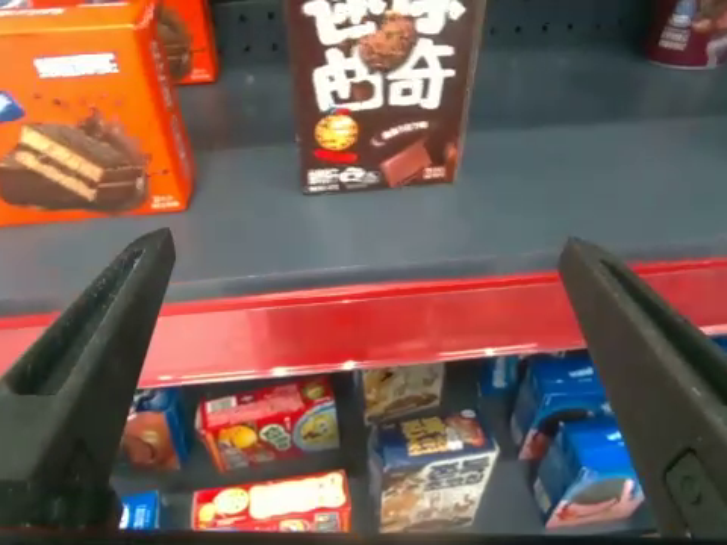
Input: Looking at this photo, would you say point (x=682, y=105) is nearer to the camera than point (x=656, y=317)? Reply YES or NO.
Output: NO
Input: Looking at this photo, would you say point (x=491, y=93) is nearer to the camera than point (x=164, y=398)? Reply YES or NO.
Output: YES
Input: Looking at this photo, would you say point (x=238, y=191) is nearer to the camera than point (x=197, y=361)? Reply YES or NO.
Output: NO
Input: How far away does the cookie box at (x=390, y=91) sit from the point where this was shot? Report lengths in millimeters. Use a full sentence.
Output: The cookie box at (x=390, y=91) has a depth from the camera of 248 millimeters.
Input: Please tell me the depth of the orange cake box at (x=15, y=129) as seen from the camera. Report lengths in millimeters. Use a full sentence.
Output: Along the camera's viewing axis, the orange cake box at (x=15, y=129) is 235 millimeters out.
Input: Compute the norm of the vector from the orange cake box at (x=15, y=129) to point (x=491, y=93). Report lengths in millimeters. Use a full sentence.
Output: The segment joining the orange cake box at (x=15, y=129) and point (x=491, y=93) has a length of 322 millimeters.
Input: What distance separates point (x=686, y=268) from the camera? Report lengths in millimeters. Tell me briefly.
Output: Point (x=686, y=268) has a depth from the camera of 255 millimeters.
